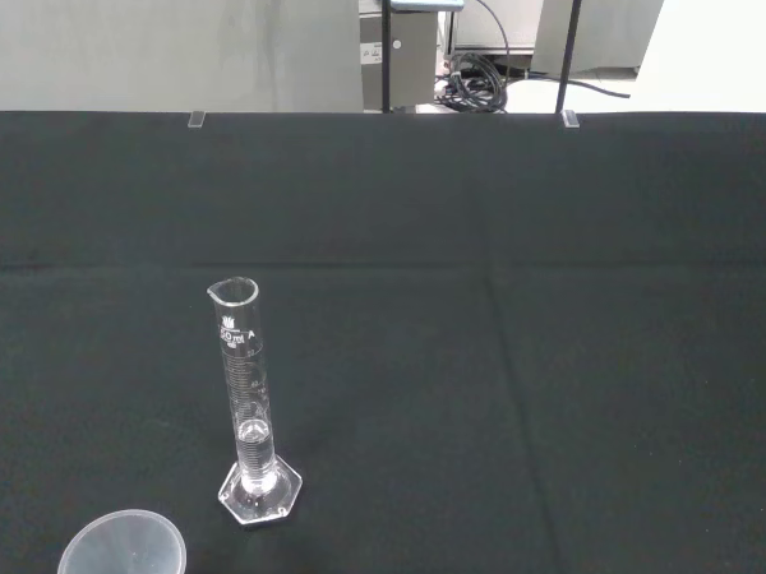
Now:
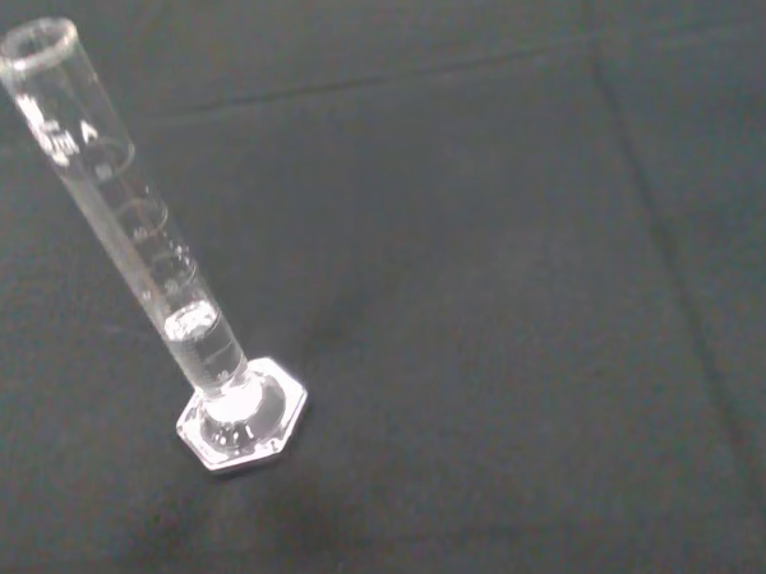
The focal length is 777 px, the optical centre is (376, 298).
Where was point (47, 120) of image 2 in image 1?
[235, 328]
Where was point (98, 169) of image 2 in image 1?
[249, 351]
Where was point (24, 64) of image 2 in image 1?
[233, 304]
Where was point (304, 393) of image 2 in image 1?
[301, 479]
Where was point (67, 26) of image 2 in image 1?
[250, 284]
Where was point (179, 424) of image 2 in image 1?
[220, 493]
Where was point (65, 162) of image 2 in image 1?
[234, 347]
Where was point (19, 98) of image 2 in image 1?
[223, 316]
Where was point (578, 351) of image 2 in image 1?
[467, 469]
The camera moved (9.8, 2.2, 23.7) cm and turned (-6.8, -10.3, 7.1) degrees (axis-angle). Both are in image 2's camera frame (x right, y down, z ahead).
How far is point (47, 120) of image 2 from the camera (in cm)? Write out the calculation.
Match in image 1: (235, 328)
Lens distortion: small
Without the rotation = (235, 328) rotated by (6.8, 10.3, -7.1) degrees = (375, 244)
Parallax in x = 375 − 47 = 328 px
Pixels from centre = 375 − 376 = -1 px
Depth = (focal length × move right − pixels from centre × move ahead) ÷ parallax = (777 × 9.8 − (-1) × 23.7) ÷ 328 = (7614.6 − (-23.7)) ÷ 328 = 7638.3 ÷ 328 = 23.3 cm
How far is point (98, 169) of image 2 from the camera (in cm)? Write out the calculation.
Match in image 1: (249, 351)
Lens distortion: small
Without the rotation = (249, 351) rotated by (6.8, 10.3, -7.1) degrees = (391, 265)
Parallax in x = 391 − 98 = 293 px
Pixels from centre = 391 − 376 = 15 px
Depth = (focal length × move right − pixels from centre × move ahead) ÷ parallax = (777 × 9.8 − 15 × 23.7) ÷ 293 = (7614.6 − 355.5) ÷ 293 = 7259.1 ÷ 293 = 24.8 cm
